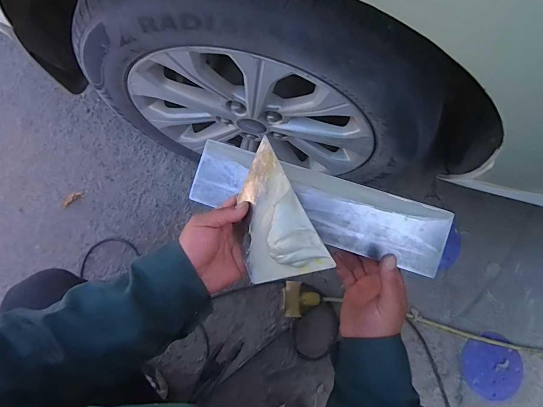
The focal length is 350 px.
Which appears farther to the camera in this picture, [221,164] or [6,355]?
[221,164]

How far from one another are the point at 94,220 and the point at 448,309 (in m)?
0.91

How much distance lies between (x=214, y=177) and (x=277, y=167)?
0.384 ft

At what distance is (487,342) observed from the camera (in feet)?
2.72

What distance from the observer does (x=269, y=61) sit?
1.420ft

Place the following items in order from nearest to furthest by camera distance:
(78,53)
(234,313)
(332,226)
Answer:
1. (332,226)
2. (78,53)
3. (234,313)

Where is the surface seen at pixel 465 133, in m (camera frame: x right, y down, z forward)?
(0.351, -0.127, 0.623)

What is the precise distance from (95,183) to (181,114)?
0.41 metres

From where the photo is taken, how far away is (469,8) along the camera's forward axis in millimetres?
263

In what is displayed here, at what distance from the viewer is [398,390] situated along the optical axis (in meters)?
0.40

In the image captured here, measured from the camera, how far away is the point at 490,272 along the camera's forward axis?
87.7 centimetres

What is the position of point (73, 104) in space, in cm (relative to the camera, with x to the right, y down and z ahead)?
(-55.0, -27.5, 96.0)

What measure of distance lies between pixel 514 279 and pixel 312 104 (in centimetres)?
74.5

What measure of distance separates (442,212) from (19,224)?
0.97 meters

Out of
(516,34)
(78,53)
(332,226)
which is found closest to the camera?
(516,34)

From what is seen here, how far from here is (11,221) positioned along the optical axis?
890 millimetres

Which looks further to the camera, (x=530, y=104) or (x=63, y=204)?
(x=63, y=204)

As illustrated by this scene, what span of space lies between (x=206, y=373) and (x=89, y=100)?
0.83 m

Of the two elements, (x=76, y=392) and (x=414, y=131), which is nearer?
(x=76, y=392)

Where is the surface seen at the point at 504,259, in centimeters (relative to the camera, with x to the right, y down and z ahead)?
(59.3, 14.1, 88.5)

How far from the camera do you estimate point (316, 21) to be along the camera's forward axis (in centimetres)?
36.5

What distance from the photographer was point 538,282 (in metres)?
0.88

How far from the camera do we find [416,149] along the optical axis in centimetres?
54.3
